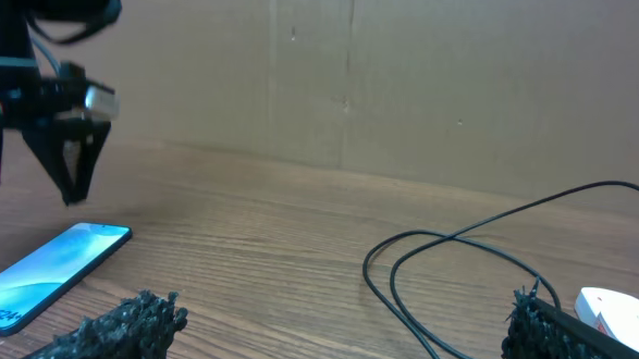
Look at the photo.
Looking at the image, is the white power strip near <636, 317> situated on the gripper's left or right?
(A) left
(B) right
(B)
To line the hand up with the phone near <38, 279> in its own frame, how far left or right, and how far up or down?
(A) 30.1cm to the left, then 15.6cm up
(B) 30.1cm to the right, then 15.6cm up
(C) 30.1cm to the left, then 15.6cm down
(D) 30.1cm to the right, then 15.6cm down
(C)
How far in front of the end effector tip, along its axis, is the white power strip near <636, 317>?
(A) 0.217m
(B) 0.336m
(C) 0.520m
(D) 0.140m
(D)
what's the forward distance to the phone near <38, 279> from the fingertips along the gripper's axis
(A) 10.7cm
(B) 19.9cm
(B)
